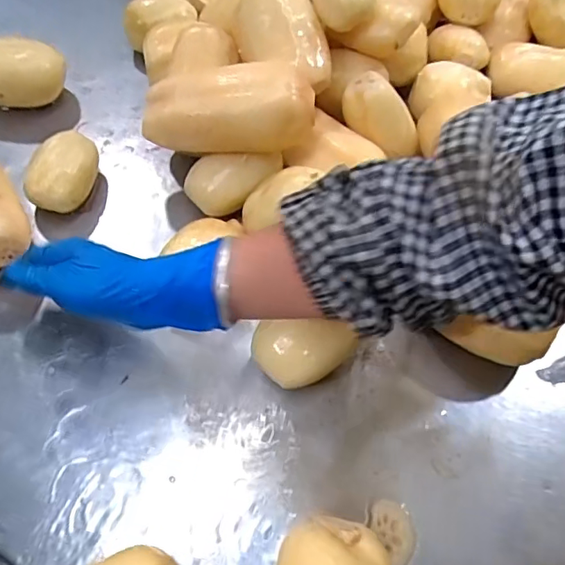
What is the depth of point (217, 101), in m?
0.45
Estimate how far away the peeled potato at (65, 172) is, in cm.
51.0
